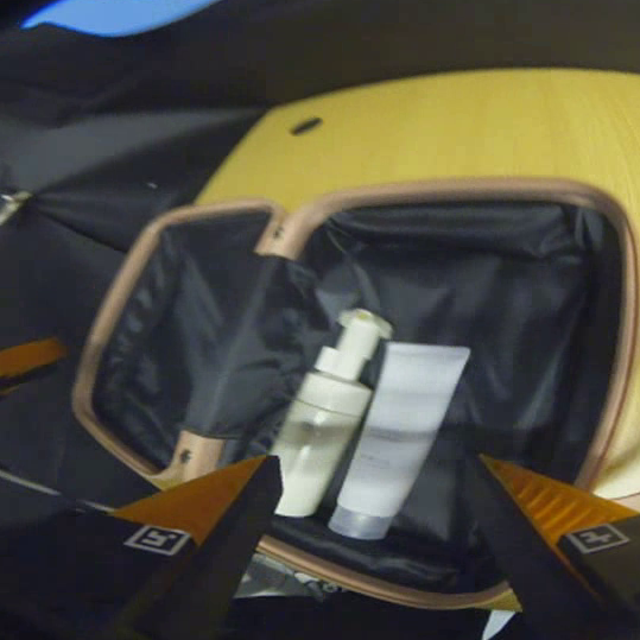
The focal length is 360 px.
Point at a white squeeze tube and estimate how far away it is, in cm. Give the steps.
Pixel: (422, 366)
Edges: (363, 427), (429, 449)
Size in the image = sqrt((429 - 363)^2 + (449 - 427)^2) = 70 px
Physical size ≈ 4.6 cm
Distance = focal length * physical size / size in the image = 360 * 4.6 / 70 = 23.7 cm
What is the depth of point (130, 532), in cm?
6.6
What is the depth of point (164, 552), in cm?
6.1
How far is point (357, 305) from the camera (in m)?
0.27
